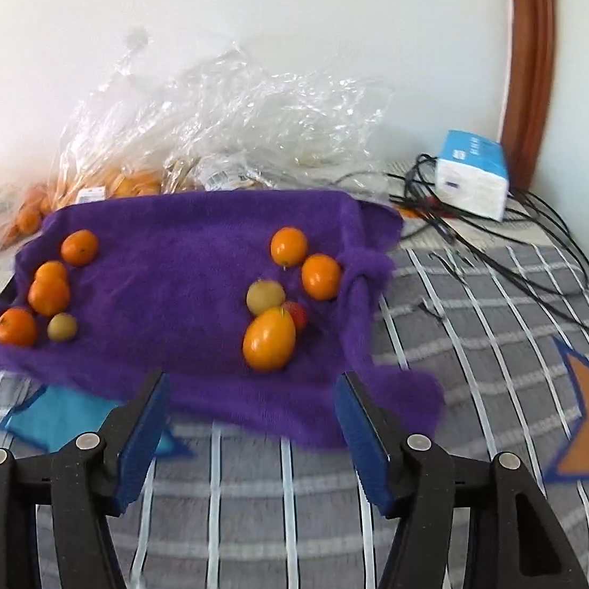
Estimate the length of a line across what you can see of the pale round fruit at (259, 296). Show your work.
Real span ≈ 2.8 cm
Opposite edges: (246, 303), (282, 287)
Span in pixels = √((282 − 246)² + (303 − 287)²) = 39 px
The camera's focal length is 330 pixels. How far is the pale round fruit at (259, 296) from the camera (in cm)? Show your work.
Depth = focal length × real span ÷ span in pixels = 330 × 2.8 ÷ 39 = 23.7 cm
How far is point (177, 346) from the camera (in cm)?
23.4
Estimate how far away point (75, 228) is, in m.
0.342
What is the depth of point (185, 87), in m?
0.345
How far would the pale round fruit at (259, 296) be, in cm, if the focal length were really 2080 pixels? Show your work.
Depth = focal length × real span ÷ span in pixels = 2080 × 2.8 ÷ 39 = 149.3 cm
